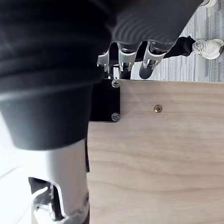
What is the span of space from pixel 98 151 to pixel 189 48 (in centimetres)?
120.7

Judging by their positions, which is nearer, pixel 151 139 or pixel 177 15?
pixel 177 15

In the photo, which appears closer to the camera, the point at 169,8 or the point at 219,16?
the point at 169,8

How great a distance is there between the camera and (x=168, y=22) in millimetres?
80

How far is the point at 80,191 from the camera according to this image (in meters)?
0.067

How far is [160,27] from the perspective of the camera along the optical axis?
0.083 meters

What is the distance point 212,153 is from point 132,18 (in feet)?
0.467

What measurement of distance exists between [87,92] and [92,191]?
109 mm

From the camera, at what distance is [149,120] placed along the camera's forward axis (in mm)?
136

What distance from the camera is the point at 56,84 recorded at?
0.157 feet

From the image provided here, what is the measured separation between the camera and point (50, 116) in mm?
53

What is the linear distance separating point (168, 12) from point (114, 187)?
141 millimetres

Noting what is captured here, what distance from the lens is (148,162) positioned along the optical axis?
140mm

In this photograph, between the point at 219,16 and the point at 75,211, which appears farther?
the point at 219,16

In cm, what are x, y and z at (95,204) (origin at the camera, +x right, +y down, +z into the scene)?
(-1.7, 9.1, 13.3)

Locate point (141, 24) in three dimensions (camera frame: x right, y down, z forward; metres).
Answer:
(0.015, -0.046, 0.076)

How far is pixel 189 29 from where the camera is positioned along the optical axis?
123.6 centimetres

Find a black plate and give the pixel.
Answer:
[105, 101]
